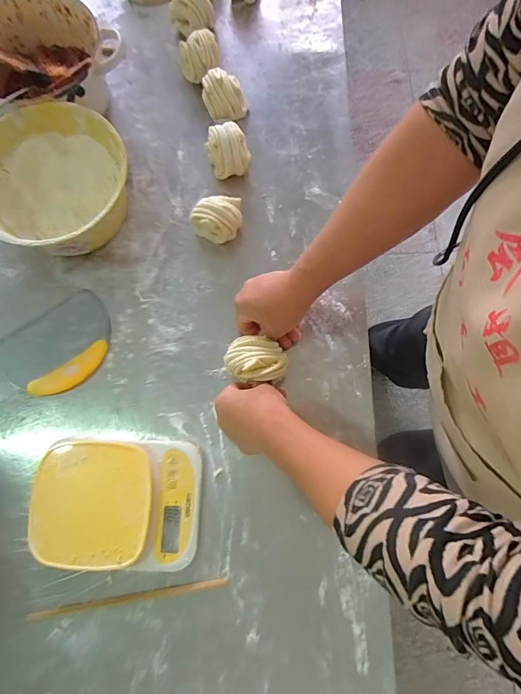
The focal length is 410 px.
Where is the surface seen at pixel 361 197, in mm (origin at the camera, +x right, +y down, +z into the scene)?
(94, -139, 377)

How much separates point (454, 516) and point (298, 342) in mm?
313

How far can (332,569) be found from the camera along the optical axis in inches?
19.19

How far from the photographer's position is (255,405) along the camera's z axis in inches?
17.14

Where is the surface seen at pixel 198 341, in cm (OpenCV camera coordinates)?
(-8.4, -0.8, 55.4)

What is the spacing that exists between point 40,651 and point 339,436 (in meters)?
0.429

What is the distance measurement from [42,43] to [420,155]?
25.65 inches

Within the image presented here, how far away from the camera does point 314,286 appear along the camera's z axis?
17.27 inches

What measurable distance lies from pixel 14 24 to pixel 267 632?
91.2 centimetres

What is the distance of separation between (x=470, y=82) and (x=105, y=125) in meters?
0.440

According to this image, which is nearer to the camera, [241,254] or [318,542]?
[318,542]

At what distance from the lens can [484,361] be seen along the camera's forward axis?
0.224 metres

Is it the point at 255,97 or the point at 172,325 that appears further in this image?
the point at 255,97

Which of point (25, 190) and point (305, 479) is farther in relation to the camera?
point (25, 190)

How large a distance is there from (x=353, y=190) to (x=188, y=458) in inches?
14.11

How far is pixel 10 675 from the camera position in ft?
1.510

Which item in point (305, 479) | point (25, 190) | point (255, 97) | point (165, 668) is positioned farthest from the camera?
point (255, 97)

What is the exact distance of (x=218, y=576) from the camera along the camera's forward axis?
0.488m

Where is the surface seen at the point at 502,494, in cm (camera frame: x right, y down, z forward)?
(22.1, 13.4, 37.0)

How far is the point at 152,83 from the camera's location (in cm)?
65.1

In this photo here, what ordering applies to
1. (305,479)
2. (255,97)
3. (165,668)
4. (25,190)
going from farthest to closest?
(255,97)
(25,190)
(165,668)
(305,479)

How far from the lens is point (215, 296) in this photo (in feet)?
1.870

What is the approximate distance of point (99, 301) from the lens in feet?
1.868
